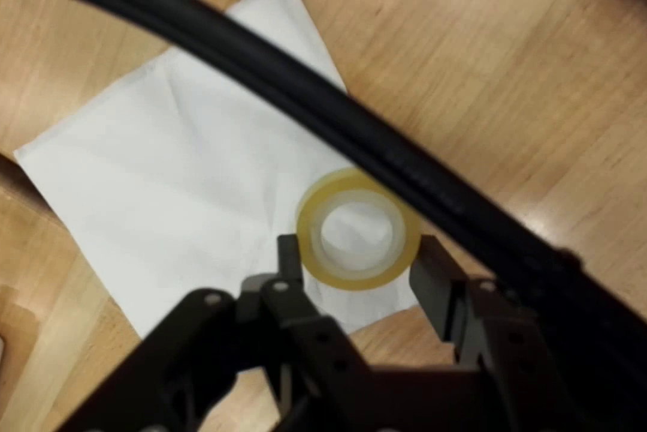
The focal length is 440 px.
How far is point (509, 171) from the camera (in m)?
0.199
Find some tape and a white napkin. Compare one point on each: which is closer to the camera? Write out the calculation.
Tape: at (346, 186), depth ≈ 16.6 cm
White napkin: at (173, 173), depth ≈ 22.5 cm
Depths: 16.6 < 22.5
Answer: tape
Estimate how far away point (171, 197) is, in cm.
22.9
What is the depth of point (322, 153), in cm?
21.0
